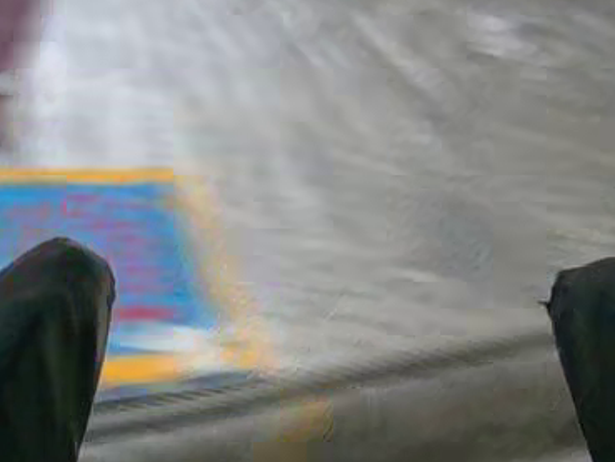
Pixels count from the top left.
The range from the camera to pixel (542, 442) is 34.1 centimeters.
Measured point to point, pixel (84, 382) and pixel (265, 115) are 44.5 centimeters apart.
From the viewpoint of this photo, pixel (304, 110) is 53.3 centimeters away.
